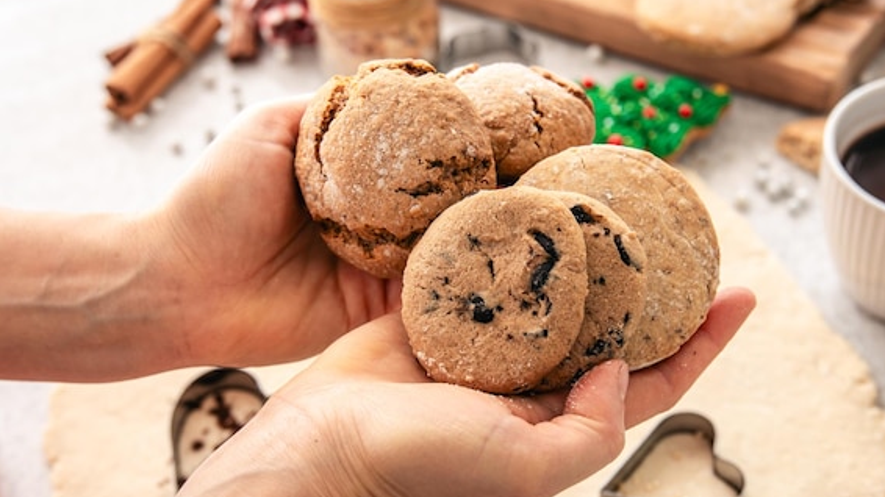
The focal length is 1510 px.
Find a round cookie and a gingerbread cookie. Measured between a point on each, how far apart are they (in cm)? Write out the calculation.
Round cookie: pixel (388, 160), depth ≈ 54.4 cm
Gingerbread cookie: pixel (655, 232), depth ≈ 54.5 cm
Offset in the image plane ≈ 10.0 cm
Depth offset = 54.5 - 54.4 = 0.1 cm
Distance = sqrt(offset in the image plane^2 + depth offset^2) = sqrt(10.0^2 + 0.1^2) = 10.0 cm
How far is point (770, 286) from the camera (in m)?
0.72
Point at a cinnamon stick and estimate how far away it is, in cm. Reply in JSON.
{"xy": [161, 49], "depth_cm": 86.5}
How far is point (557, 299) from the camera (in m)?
0.51
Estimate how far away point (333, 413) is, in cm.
50.8
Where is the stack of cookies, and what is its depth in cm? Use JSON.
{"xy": [505, 224], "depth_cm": 52.2}
